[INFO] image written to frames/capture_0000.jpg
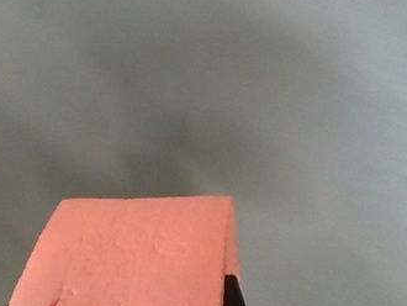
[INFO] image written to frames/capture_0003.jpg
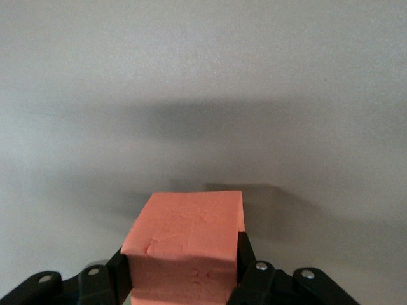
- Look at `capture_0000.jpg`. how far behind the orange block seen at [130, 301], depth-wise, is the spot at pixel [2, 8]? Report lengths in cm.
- 15.9 cm.
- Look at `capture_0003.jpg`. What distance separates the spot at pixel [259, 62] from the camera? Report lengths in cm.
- 16.6 cm.
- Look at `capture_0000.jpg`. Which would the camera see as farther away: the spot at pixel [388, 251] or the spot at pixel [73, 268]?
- The spot at pixel [388, 251].
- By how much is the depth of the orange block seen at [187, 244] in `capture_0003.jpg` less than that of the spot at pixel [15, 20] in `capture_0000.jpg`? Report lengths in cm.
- 15.8 cm.
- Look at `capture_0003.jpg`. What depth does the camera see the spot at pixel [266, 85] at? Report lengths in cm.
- 17.0 cm.
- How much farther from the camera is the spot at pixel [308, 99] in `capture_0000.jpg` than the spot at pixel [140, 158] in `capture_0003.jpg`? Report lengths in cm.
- 5.2 cm.
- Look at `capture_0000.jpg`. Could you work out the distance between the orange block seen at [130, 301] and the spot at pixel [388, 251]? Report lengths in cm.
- 18.3 cm.
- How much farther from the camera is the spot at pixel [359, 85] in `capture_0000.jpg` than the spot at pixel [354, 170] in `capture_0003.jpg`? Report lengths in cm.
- 8.8 cm.
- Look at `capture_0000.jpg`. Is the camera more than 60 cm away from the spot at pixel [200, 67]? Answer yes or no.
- No.
